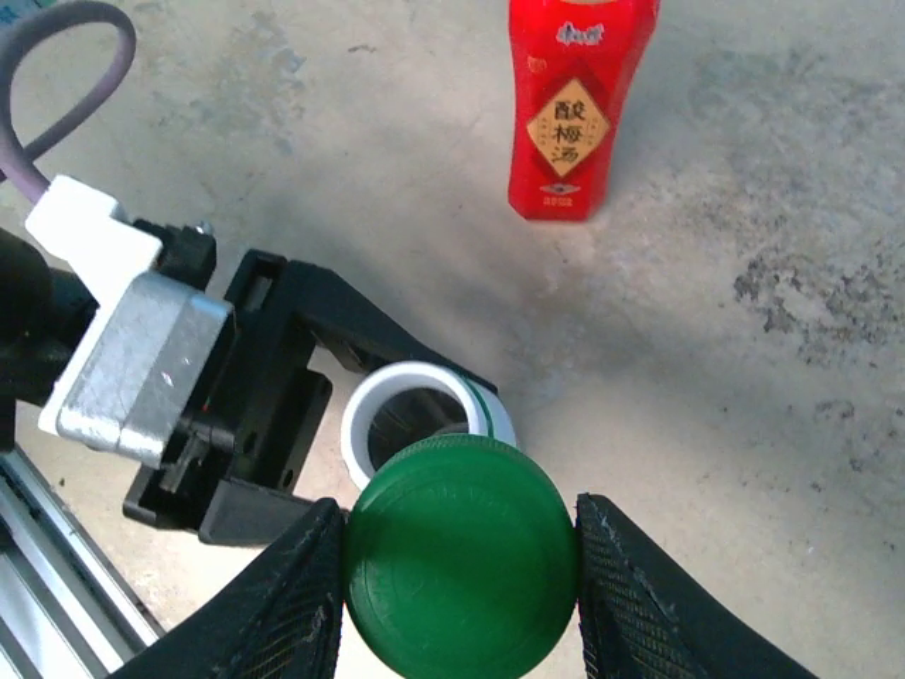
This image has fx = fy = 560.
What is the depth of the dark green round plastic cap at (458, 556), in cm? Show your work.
True size ≈ 3.8 cm
Opposite edges: (344, 556), (576, 556)
Apparent size = 576 − 344 = 232 px
Depth = focal length × true size ÷ apparent size = 560 × 3.8 ÷ 232 = 9.2 cm
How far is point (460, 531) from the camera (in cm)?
8.8
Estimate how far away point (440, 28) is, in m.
0.428
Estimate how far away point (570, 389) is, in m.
0.336
